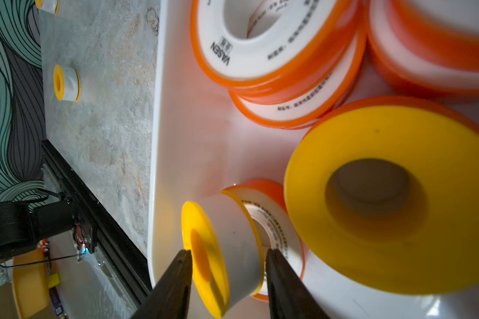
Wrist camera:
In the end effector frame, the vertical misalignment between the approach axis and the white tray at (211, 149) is 0.033 m up.
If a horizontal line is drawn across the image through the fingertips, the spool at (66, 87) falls above it.
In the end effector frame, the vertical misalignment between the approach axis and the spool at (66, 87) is 0.048 m up.
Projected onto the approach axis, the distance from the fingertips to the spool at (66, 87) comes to 0.264 m.
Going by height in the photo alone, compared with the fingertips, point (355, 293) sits lower.
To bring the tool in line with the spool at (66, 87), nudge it left.
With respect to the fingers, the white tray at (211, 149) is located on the left.
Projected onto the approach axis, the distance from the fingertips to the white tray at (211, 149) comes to 0.056 m.
